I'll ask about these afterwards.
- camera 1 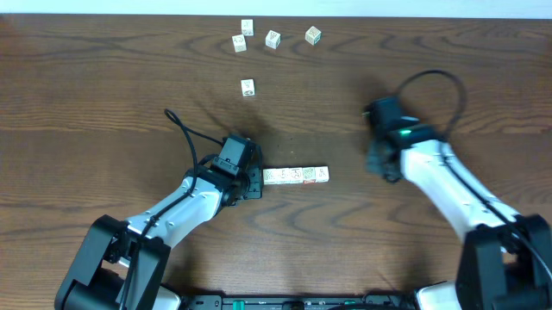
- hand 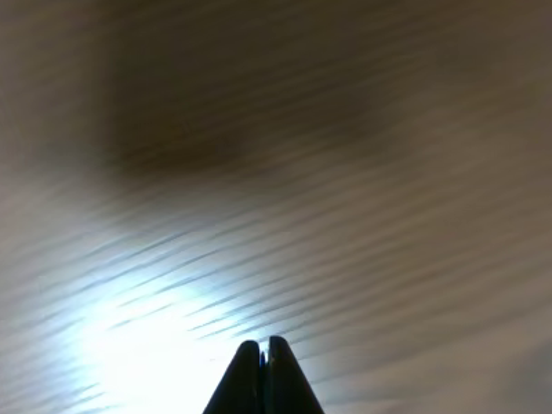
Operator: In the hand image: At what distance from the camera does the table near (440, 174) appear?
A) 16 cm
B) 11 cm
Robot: A
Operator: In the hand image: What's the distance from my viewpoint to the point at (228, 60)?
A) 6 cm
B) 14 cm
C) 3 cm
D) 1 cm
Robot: B
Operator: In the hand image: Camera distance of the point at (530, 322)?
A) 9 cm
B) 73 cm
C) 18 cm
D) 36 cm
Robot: C
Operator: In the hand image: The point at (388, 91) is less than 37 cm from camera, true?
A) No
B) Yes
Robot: B
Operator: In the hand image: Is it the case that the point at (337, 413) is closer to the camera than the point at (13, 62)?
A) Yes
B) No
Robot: B
